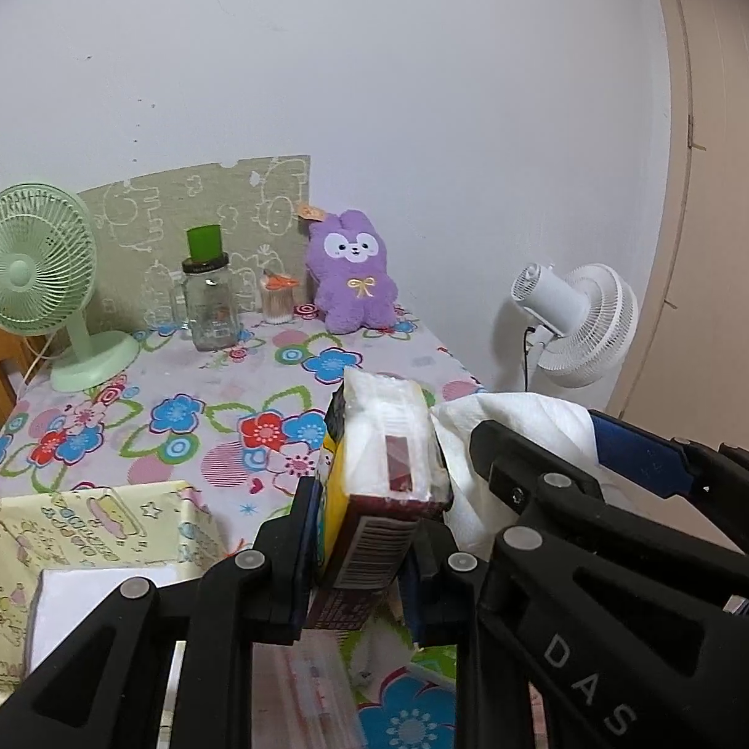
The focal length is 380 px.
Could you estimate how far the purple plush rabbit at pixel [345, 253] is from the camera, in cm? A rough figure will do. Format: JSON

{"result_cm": 58}

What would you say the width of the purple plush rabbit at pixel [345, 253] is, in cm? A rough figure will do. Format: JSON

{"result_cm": 12}

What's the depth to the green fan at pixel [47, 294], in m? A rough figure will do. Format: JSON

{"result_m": 0.36}

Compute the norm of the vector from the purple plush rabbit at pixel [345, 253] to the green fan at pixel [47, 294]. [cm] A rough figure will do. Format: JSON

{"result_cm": 45}

